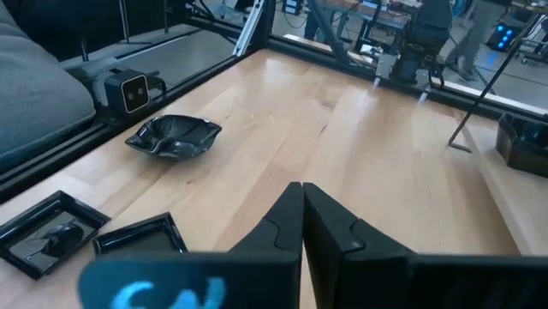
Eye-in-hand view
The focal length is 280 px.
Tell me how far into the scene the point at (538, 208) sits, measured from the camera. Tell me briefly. Roughly 12.3 inches.
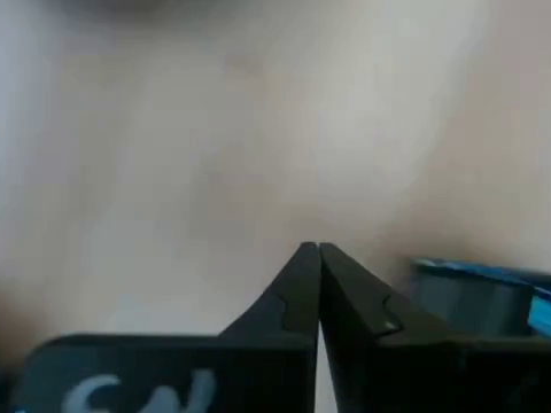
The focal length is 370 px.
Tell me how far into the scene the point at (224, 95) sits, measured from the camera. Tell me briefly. Roughly 4.9 inches.
